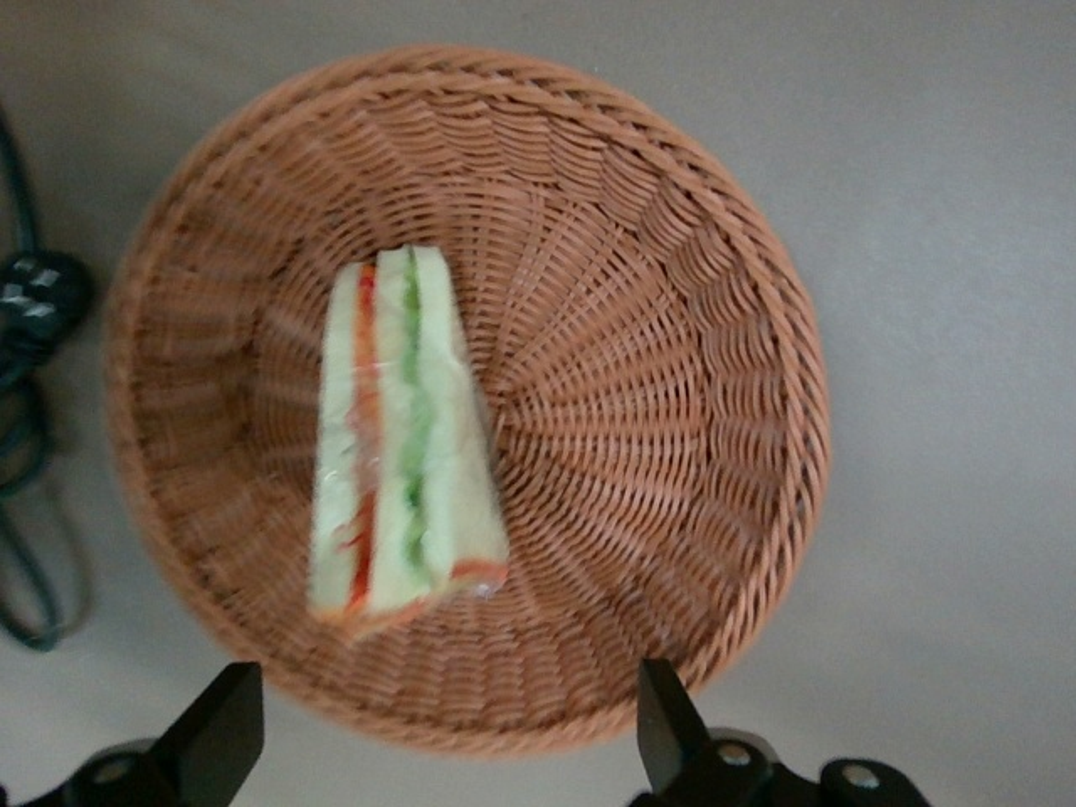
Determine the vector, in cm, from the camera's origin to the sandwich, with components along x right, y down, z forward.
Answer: [-4.8, 1.2, 22.3]
